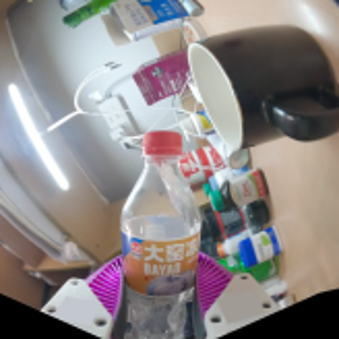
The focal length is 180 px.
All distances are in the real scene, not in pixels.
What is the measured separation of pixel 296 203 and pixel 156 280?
0.756ft

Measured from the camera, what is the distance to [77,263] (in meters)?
0.468

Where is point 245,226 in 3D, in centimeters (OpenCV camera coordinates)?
(20.3, 14.8, 43.5)

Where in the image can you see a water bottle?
(162, 240)

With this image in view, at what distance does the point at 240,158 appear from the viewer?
36.4 centimetres

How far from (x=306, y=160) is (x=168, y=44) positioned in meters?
0.430

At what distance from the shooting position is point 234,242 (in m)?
0.403

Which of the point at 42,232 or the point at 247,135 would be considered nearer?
the point at 247,135

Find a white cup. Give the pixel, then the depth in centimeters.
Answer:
(209, 91), 14.1 centimeters

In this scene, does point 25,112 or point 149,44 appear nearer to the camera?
point 25,112

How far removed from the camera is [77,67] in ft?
1.673

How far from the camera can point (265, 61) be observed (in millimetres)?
82

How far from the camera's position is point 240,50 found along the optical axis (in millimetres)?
86

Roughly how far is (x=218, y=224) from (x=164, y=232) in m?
0.405

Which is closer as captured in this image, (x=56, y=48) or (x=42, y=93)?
(x=56, y=48)

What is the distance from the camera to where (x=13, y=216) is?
0.219 metres

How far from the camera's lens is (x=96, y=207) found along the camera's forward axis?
57.3cm

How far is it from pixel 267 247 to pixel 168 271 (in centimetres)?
28.7

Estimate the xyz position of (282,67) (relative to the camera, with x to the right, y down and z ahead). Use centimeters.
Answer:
(7.1, -6.5, 8.1)
